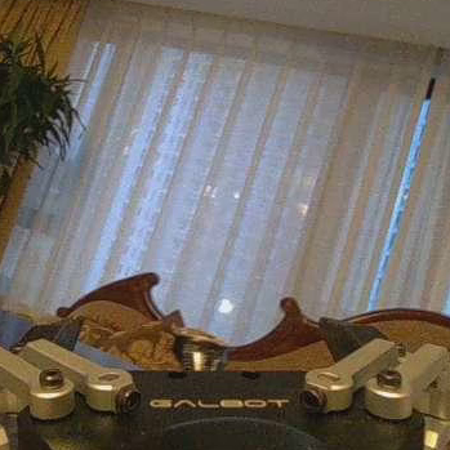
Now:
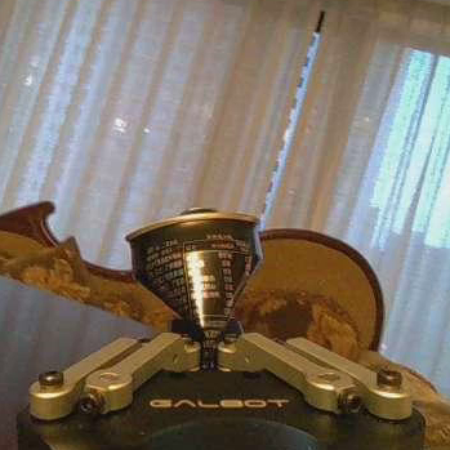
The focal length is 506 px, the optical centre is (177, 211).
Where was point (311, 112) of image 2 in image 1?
[424, 182]
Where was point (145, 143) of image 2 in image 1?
[247, 213]
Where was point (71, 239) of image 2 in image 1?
[176, 312]
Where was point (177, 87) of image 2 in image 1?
[279, 157]
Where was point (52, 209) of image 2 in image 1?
[156, 281]
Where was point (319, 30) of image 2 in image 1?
[429, 97]
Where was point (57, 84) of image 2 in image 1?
[160, 156]
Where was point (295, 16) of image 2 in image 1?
[403, 84]
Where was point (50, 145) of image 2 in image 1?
[153, 215]
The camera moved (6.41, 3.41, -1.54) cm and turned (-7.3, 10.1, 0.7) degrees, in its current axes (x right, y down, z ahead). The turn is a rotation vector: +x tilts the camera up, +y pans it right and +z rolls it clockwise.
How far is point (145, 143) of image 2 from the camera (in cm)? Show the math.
Same point in image 1: (247, 213)
Lens distortion: small
Without the rotation = (247, 213) rotated by (7.3, -10.1, -0.7) degrees = (157, 148)
Disparity in x = 157 - 145 = 12 px
Pixels from centre = 157 - 177 = -20 px
Depth = (focal length * move right - pixels from centre * move ahead) / disparity = (506 * 6.41 - (-20) * (-1.54)) / 12 = (3243.46 - 30.8) / 12 = 3212.66 / 12 = 267.7 cm
